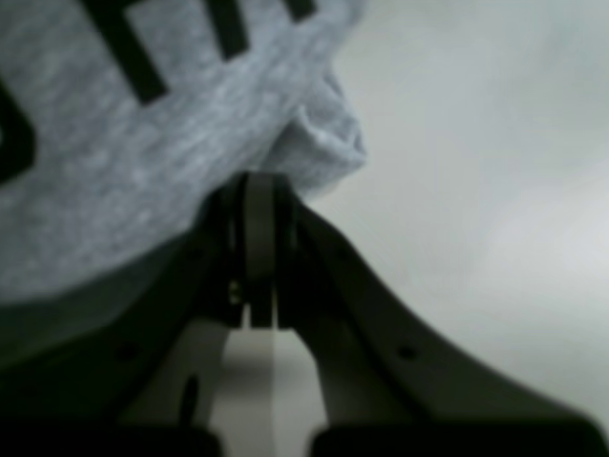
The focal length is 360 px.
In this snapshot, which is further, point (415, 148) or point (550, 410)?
point (415, 148)

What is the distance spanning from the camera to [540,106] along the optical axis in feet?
0.419

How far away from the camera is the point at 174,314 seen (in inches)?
2.50

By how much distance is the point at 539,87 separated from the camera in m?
0.127

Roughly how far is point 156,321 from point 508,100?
0.423 ft

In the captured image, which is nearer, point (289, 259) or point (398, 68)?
point (289, 259)

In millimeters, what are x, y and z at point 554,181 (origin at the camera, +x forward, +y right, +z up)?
(129, 84, 16)

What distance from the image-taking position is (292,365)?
12.4 centimetres

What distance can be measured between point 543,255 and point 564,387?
4.7 centimetres

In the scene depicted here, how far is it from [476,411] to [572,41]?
0.441ft

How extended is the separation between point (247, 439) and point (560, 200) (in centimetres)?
13.5

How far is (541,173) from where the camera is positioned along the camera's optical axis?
0.129 meters

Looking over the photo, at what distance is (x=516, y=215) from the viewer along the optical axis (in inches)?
5.07

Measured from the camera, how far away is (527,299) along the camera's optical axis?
0.428 ft

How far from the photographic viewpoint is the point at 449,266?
0.128 meters

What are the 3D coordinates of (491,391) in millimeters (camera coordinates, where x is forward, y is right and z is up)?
(53, 26, -23)

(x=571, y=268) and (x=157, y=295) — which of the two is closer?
(x=157, y=295)

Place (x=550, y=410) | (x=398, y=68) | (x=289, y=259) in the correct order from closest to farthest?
(x=550, y=410)
(x=289, y=259)
(x=398, y=68)

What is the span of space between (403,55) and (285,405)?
12.5 cm

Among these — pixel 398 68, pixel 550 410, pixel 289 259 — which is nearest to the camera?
pixel 550 410

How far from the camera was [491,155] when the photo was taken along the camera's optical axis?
0.127 metres

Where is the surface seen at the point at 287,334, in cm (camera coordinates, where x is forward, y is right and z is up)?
(12.4, -0.6, -3.7)

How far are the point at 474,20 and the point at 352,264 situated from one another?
0.101 m
